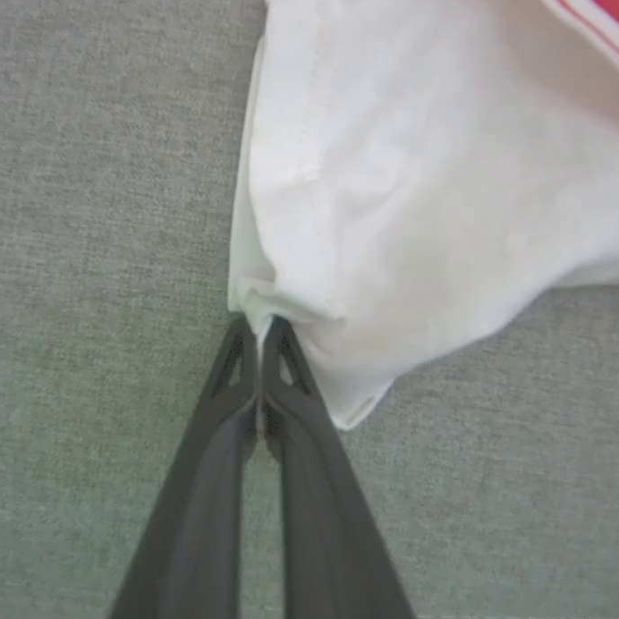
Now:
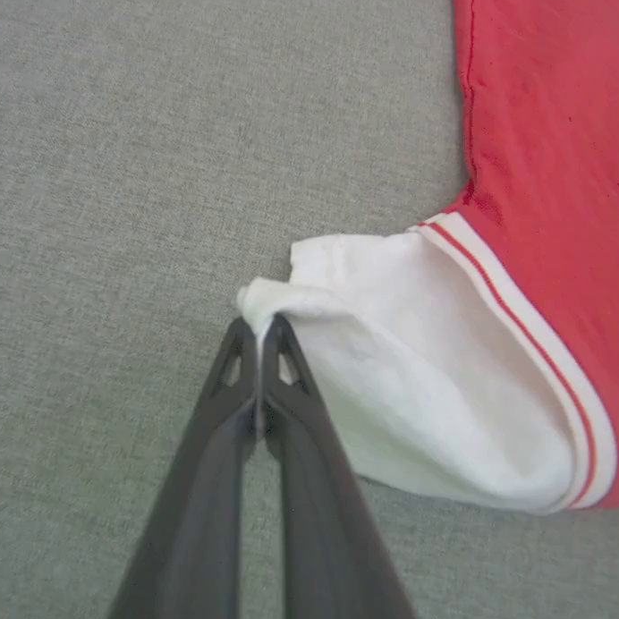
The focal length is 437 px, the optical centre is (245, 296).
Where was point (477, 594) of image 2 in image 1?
[535, 398]
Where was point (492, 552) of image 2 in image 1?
[553, 349]
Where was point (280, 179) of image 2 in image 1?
out of view
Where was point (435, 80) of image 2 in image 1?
out of view
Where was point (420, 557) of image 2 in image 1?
[464, 361]
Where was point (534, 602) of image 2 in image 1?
[605, 403]
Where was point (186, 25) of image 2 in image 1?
out of view
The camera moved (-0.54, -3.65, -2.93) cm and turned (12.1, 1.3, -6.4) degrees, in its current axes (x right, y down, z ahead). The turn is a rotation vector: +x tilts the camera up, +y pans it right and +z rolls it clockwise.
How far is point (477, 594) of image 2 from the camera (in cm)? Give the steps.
In image 1: (535, 398)
Lens distortion: too large to triangulate
Estimated depth ≈ 13.1 cm
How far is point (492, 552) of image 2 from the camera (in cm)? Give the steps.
In image 1: (553, 349)
Lens distortion: too large to triangulate
Estimated depth ≈ 13.4 cm
